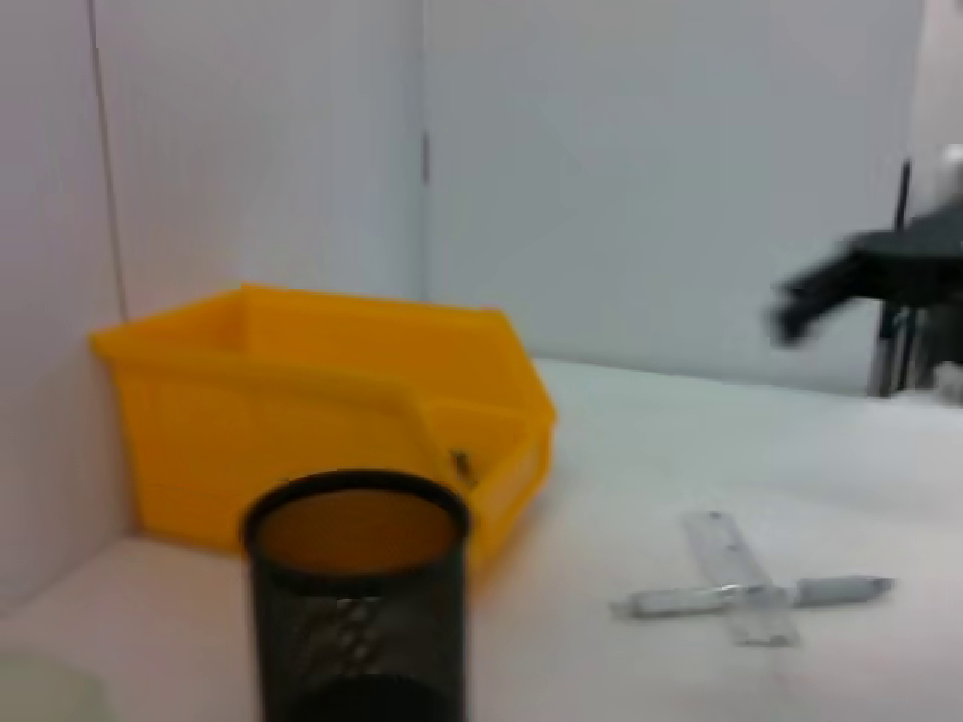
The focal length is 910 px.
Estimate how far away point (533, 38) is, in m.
0.79
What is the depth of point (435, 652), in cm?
31.4
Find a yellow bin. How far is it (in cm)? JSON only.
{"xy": [256, 387], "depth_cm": 45.2}
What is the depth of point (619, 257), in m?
0.81
